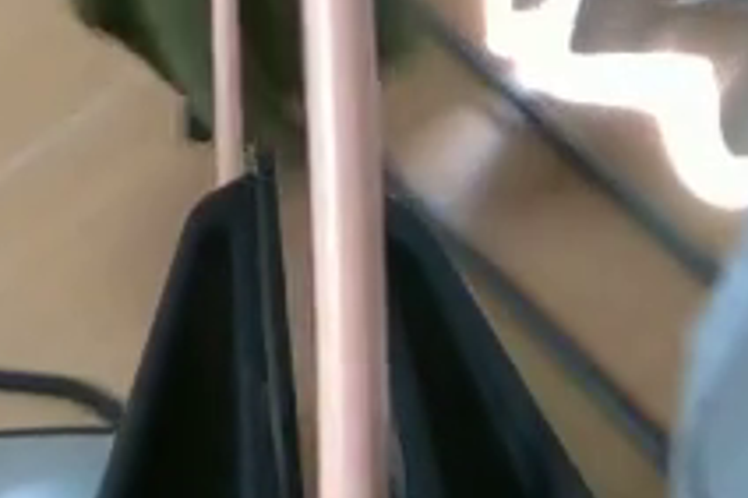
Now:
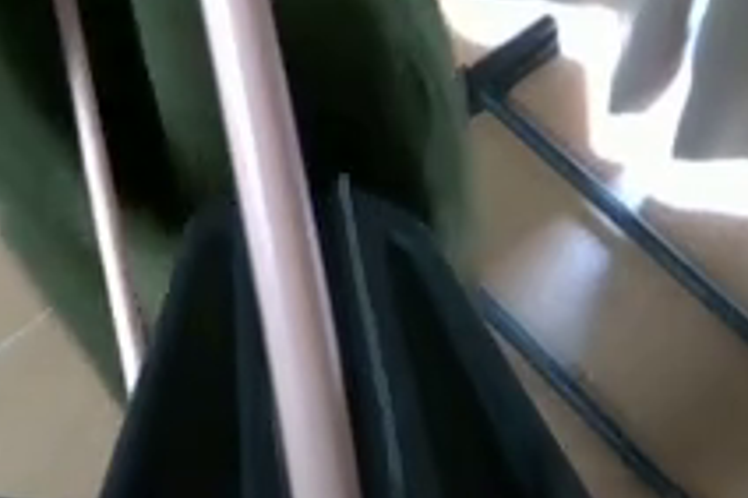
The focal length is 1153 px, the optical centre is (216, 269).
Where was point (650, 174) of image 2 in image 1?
[543, 68]
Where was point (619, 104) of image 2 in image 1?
[520, 1]
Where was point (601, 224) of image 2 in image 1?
[497, 112]
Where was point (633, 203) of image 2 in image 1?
[524, 93]
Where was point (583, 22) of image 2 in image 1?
out of view
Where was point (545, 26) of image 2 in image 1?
out of view
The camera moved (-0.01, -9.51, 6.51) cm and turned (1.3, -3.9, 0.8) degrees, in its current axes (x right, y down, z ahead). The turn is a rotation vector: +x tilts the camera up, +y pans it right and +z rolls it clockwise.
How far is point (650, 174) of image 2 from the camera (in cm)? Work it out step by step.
Same point in image 1: (543, 68)
Lens distortion: small
Corrected for the turn = (543, 68) rotated by (-1.3, 3.9, -0.8) degrees = (625, 86)
Shift in y = 86 - 174 = -88 px
Pixels from centre = 86 - 269 = -183 px
Depth = (focal length * move down - pixels from centre * move ahead) / shift = (1153 * (-9.51) - (-183) * 6.51) / (-88) = (-10965.03 - (-1191.33)) / (-88) = -9773.7 / (-88) = 111.1 cm
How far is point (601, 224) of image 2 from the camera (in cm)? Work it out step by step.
Same point in image 1: (497, 112)
Lens distortion: small
Corrected for the turn = (497, 112) rotated by (-1.3, 3.9, -0.8) degrees = (579, 131)
Shift in y = 131 - 224 = -93 px
Pixels from centre = 131 - 269 = -138 px
Depth = (focal length * move down - pixels from centre * move ahead) / shift = (1153 * (-9.51) - (-138) * 6.51) / (-93) = (-10965.03 - (-898.38)) / (-93) = -10066.65 / (-93) = 108.2 cm
